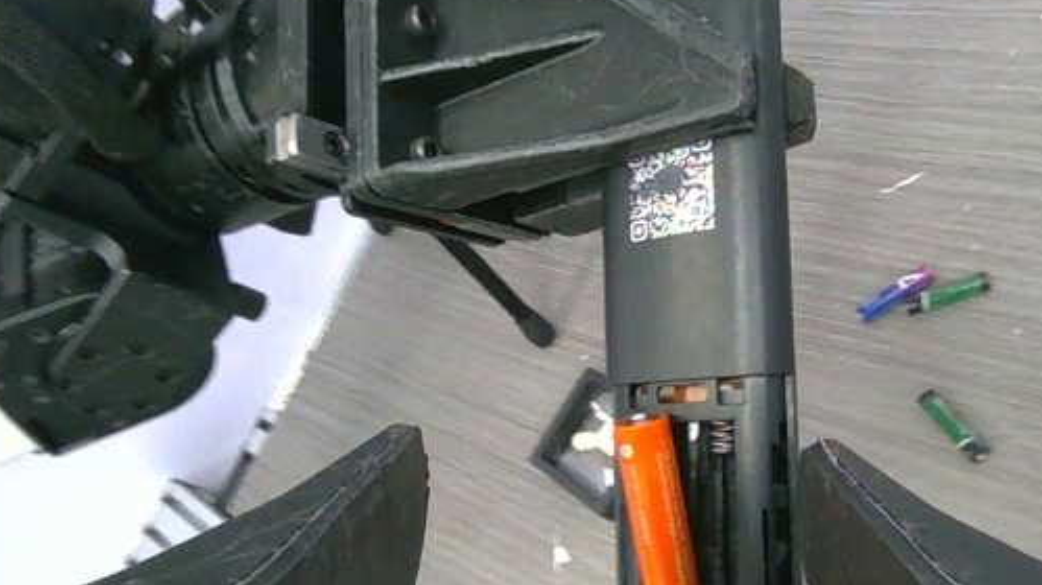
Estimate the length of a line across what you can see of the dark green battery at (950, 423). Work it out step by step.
Real size ≈ 4.3 cm
Endpoints: (923, 395), (985, 460)
Size in the image = √((985 - 923)² + (460 - 395)²) = 90 px
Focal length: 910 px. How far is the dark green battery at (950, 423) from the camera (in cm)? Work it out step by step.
Depth = focal length · real size / size in the image = 910 · 4.3 / 90 = 43.5 cm
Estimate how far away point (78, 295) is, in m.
0.259
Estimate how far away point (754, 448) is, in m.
0.159
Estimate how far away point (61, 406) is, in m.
0.275
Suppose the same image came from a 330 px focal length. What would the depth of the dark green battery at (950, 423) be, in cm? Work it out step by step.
Depth = focal length · real size / size in the image = 330 · 4.3 / 90 = 15.8 cm
